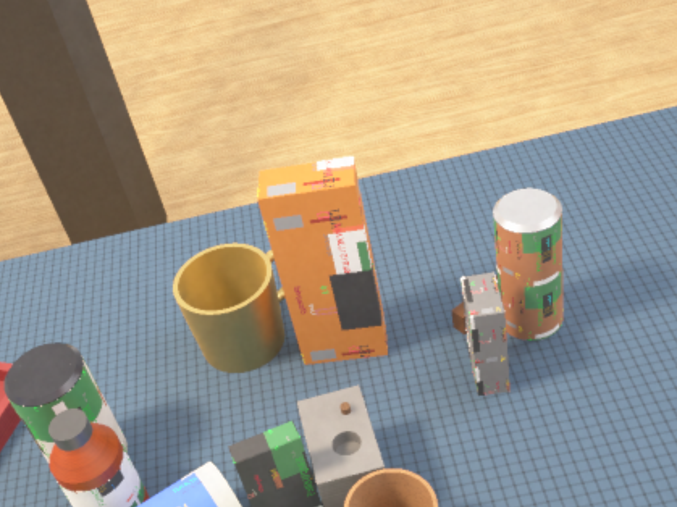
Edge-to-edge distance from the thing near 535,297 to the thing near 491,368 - 2 centimetres
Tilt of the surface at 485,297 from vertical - 90°
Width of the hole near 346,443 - 2 centimetres
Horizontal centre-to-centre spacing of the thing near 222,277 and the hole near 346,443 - 21 centimetres
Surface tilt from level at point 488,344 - 90°
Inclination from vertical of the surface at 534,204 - 90°
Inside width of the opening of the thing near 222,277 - 8 centimetres
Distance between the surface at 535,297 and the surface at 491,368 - 7 centimetres
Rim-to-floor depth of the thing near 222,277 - 8 centimetres
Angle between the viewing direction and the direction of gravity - 49°
